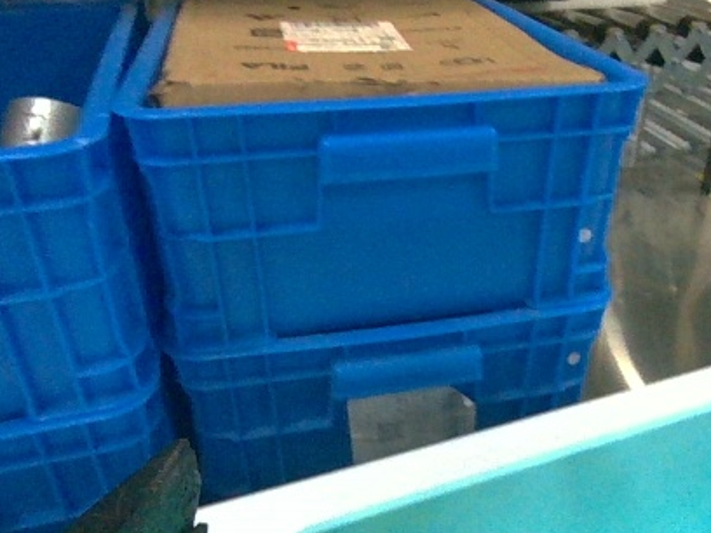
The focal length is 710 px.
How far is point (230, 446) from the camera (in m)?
0.501
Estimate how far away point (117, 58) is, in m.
0.491
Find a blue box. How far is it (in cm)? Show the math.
Position in the image: (319, 216)
Edge pixels: (148, 183), (619, 156)
Size in pixels = √((619 − 148)² + (183 − 156)²) = 472 px
Actual size ≈ 29.6 cm
Distance from the camera = focal length × actual size ÷ size in pixels = 710 × 29.6 ÷ 472 = 44.5 cm
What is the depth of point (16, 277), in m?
0.357
